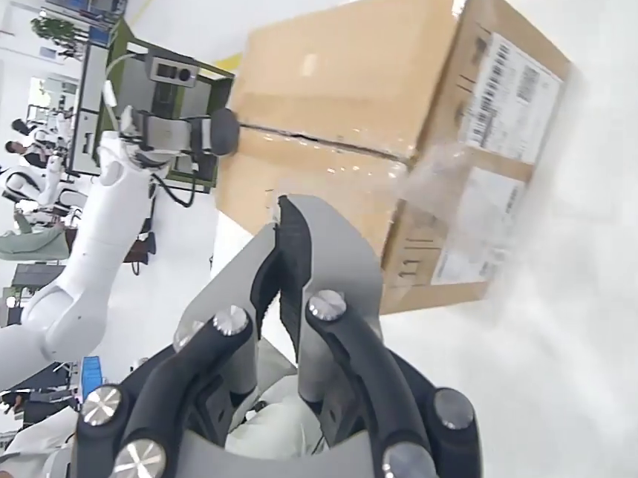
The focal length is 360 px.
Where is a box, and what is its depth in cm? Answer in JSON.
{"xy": [409, 107], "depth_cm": 24.1}
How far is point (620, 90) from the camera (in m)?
0.267
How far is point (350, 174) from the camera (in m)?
0.284
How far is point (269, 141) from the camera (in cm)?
39.2
